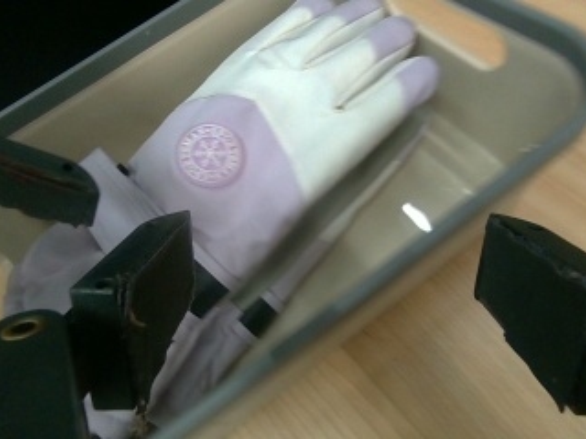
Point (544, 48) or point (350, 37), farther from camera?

Ranking point (544, 48) and point (350, 37) by depth, the farther comes out as point (350, 37).

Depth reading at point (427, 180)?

Point (427, 180) is at a depth of 23.5 centimeters.

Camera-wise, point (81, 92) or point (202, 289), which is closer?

Between point (81, 92) and point (202, 289), the lens is nearest to point (202, 289).

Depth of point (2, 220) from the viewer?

In this image, the depth of point (2, 220) is roughly 21.9 centimeters.

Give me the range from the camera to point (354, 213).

From the viewpoint of this photo, point (354, 213) is 23.1 centimeters away.

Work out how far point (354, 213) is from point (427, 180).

Taking depth into account, point (354, 213) and point (427, 180) are 4.8 centimeters apart.

